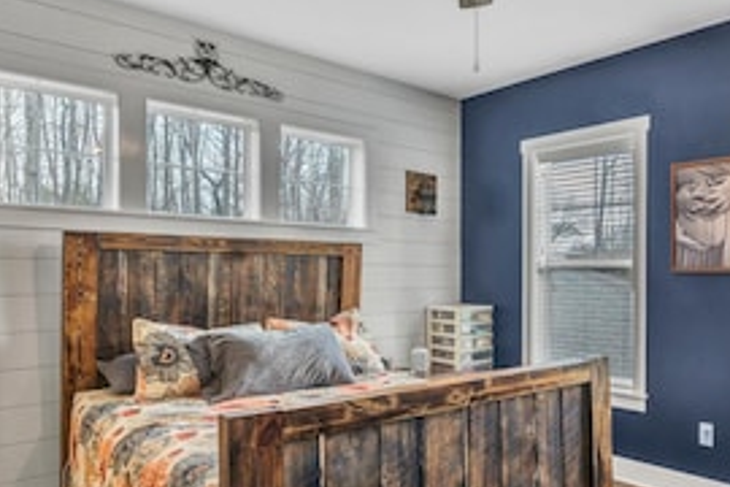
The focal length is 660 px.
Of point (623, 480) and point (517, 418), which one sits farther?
point (623, 480)

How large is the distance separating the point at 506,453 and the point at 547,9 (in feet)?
7.45

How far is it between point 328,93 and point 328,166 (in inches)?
17.6

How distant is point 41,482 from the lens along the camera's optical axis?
3.44 m

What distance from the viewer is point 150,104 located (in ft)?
12.7

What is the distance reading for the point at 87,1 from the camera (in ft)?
12.3

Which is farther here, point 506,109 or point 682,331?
point 506,109

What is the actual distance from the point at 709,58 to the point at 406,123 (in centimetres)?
212

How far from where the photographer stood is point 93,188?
12.3ft

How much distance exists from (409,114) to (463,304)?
4.62ft

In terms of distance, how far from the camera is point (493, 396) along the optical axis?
6.99 feet

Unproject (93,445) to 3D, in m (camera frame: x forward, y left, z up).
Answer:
(2.86, 0.99, -0.80)

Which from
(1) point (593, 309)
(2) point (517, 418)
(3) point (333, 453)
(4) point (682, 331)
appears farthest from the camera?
(1) point (593, 309)

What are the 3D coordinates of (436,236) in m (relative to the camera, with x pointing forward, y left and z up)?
(4.86, -0.59, 0.04)

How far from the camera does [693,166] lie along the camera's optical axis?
3.25 m

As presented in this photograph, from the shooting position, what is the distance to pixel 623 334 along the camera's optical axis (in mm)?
3693

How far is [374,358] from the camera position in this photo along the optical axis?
3.59 metres

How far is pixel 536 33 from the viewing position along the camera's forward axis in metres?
3.63

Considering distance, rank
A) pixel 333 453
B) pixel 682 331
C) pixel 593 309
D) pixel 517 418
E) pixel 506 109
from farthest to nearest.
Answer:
pixel 506 109 → pixel 593 309 → pixel 682 331 → pixel 517 418 → pixel 333 453

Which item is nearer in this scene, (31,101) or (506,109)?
(31,101)

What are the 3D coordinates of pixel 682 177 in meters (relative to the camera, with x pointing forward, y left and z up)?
(3.31, -1.74, 0.37)

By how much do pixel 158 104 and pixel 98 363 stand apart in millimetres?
1357

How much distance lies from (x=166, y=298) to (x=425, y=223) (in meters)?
1.86
